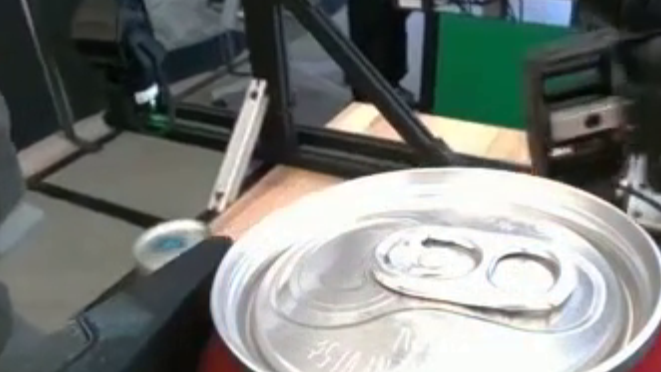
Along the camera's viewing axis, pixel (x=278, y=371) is 71 millimetres out.
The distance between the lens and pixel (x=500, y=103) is 1724 millimetres.
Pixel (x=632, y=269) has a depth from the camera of 80 millimetres.
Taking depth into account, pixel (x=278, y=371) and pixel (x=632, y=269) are 46 millimetres apart.
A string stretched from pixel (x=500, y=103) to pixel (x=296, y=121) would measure 1030 millimetres.
